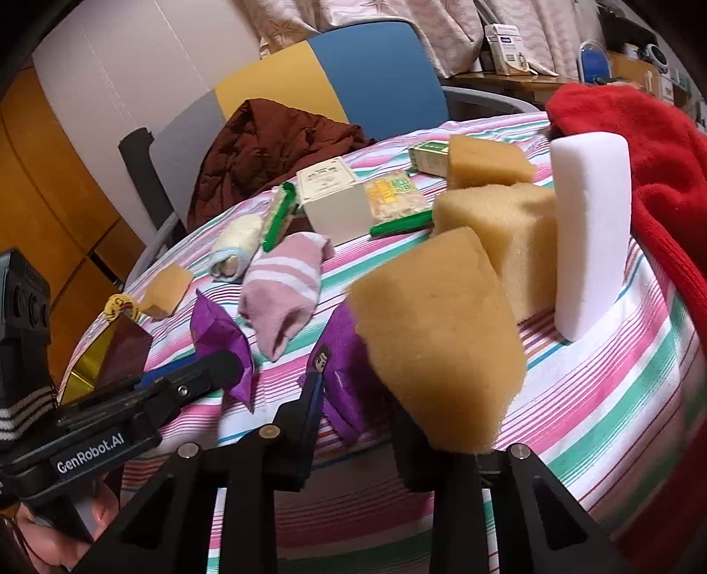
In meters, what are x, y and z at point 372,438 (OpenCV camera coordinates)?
(0.010, 0.061, 0.119)

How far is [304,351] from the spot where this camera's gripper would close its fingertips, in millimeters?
51

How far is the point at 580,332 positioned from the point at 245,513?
0.510ft

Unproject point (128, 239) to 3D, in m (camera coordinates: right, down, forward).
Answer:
(-1.193, -0.374, 1.059)

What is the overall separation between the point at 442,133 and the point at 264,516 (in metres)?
0.45

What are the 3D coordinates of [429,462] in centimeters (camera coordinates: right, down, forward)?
(2.1, 4.2, 6.4)

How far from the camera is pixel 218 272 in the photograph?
26.5 centimetres

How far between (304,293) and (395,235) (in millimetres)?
92

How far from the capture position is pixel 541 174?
0.20 meters

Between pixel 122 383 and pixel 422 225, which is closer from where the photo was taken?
pixel 122 383

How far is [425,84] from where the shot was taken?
2.193 feet

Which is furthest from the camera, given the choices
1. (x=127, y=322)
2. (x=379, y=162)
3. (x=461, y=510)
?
(x=379, y=162)

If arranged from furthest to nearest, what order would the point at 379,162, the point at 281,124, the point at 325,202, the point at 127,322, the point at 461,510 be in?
1. the point at 281,124
2. the point at 379,162
3. the point at 127,322
4. the point at 325,202
5. the point at 461,510

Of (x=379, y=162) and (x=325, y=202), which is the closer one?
(x=325, y=202)

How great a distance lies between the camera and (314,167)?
0.837ft

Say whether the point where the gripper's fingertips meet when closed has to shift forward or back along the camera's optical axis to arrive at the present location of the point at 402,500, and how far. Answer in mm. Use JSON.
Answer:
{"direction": "back", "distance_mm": 35}

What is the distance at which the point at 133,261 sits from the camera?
1.07 metres

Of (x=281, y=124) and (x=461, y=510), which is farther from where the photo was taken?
(x=281, y=124)

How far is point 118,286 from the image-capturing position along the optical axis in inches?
37.04

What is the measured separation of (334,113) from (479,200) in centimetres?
86.8

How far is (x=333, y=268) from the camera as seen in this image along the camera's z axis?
0.701ft

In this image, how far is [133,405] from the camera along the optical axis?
70 millimetres

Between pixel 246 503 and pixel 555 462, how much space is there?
118 millimetres

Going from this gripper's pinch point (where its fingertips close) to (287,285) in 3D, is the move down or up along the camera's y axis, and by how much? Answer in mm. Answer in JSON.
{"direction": "up", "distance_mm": 52}

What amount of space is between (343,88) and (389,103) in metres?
0.16

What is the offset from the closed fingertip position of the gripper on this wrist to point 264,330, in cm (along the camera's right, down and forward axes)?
(-5.7, -2.3, 4.1)

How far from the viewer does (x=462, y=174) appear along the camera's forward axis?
127mm
